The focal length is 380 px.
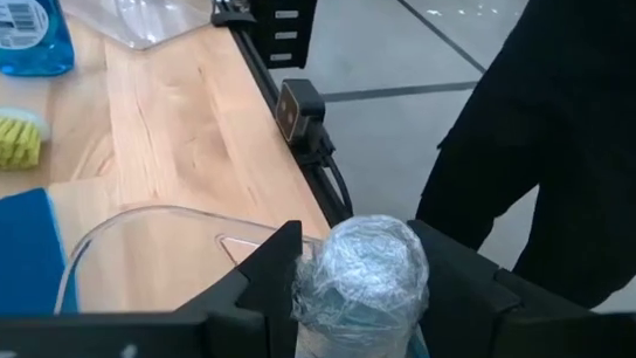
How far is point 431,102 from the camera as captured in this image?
2.074 metres

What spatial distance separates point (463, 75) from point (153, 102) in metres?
2.328

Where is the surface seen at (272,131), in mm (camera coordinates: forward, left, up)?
(377, 45, 47)

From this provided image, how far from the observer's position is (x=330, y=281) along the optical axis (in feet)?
0.272

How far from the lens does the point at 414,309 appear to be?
0.272ft

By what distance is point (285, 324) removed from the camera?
0.077 m

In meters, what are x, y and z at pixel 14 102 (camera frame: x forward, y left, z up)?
(0.345, 0.277, 0.070)

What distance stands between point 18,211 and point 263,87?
0.256 m

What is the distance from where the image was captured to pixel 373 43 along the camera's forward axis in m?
2.438

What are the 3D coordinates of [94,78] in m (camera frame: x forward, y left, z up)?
(0.387, 0.229, 0.102)

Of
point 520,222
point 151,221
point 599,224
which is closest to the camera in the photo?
point 151,221

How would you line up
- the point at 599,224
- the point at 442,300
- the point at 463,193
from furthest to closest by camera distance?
1. the point at 463,193
2. the point at 599,224
3. the point at 442,300

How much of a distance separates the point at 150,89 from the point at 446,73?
224.1 centimetres

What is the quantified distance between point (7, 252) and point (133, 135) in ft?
0.451

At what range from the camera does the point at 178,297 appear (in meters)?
0.247

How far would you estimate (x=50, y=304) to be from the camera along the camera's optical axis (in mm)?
220

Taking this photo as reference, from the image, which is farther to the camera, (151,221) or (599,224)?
(599,224)

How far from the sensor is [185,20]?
49.4 cm

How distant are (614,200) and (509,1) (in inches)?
148.35

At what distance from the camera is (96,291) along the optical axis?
0.792 feet

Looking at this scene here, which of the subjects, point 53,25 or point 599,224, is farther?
point 599,224

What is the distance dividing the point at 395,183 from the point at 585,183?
1056mm
